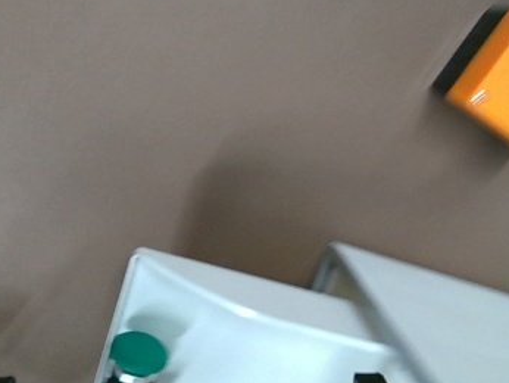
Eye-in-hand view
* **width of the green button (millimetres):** 34
